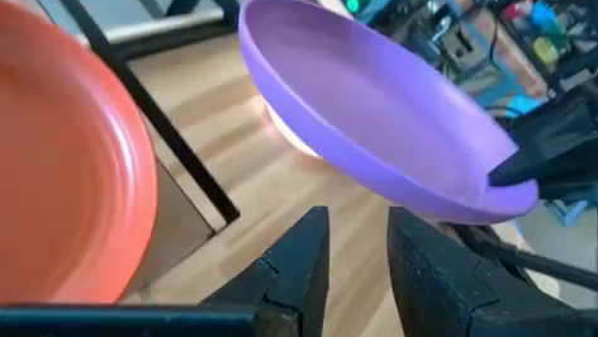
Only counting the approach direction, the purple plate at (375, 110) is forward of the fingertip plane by 0.164 meters.
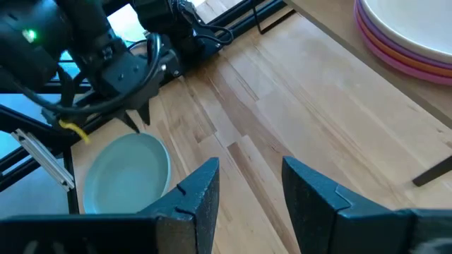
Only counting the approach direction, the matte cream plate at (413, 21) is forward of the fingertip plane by 0.138 meters.
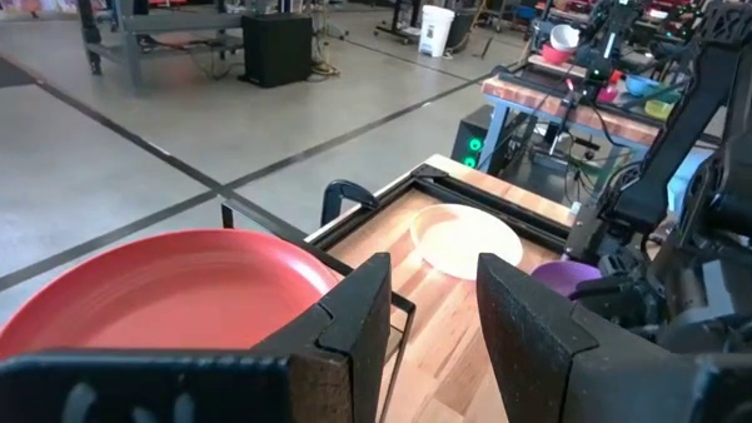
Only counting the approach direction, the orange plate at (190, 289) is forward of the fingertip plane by 0.164 meters.
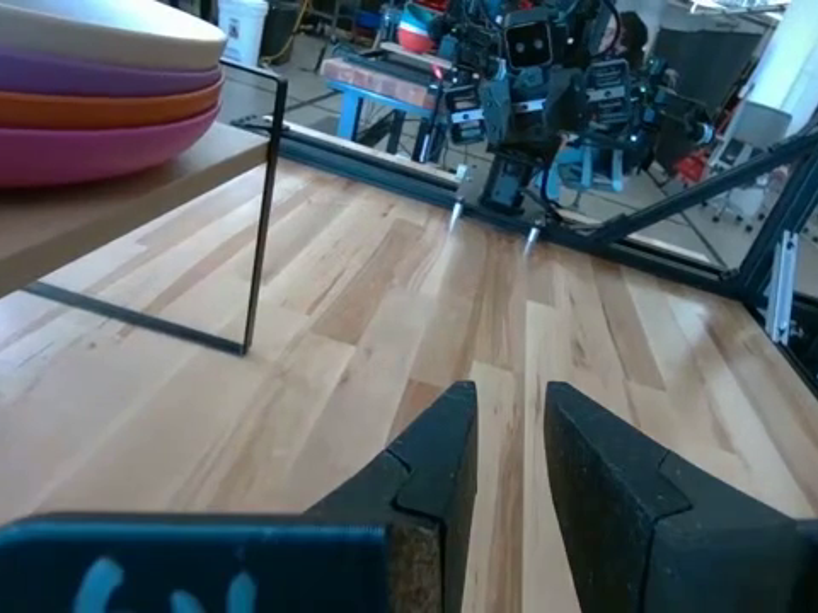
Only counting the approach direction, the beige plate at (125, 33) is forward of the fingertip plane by 0.076 meters.
